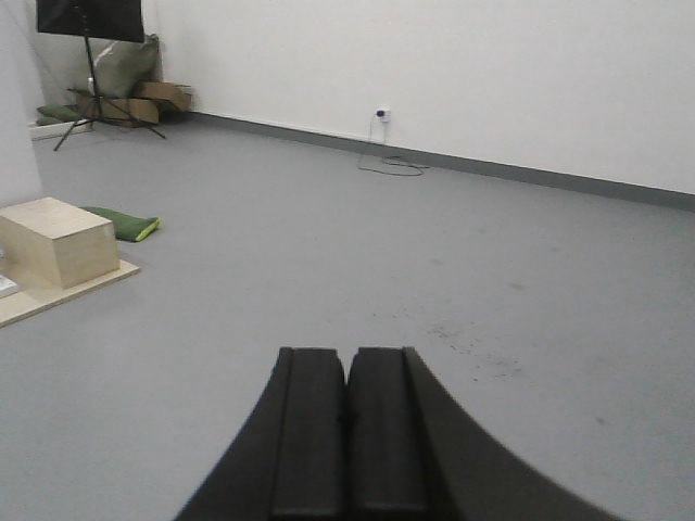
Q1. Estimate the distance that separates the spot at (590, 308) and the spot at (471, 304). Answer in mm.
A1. 425 millimetres

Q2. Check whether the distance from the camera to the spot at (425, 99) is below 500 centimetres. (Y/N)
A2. Y

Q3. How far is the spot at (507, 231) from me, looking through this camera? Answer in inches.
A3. 105.0 inches

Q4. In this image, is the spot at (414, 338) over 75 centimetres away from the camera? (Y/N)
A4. Y

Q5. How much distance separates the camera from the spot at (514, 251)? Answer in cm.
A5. 246.0 centimetres

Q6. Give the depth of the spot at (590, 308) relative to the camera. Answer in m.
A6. 1.988 metres

